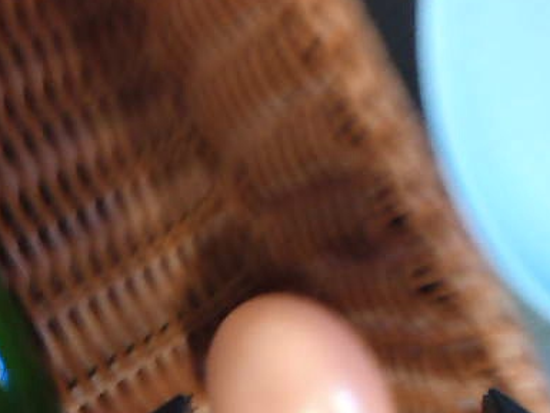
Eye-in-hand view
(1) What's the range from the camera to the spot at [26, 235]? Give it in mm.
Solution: 176 millimeters
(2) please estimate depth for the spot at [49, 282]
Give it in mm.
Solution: 176 millimeters
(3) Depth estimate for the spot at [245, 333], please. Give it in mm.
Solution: 160 millimeters
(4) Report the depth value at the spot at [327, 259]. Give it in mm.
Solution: 172 millimeters
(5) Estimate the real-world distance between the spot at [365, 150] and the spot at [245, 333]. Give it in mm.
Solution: 53 millimeters
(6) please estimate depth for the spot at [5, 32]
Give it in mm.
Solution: 180 millimeters
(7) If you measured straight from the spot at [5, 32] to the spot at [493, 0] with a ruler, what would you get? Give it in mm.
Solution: 153 millimeters
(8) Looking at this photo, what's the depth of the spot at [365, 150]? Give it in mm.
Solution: 149 millimeters
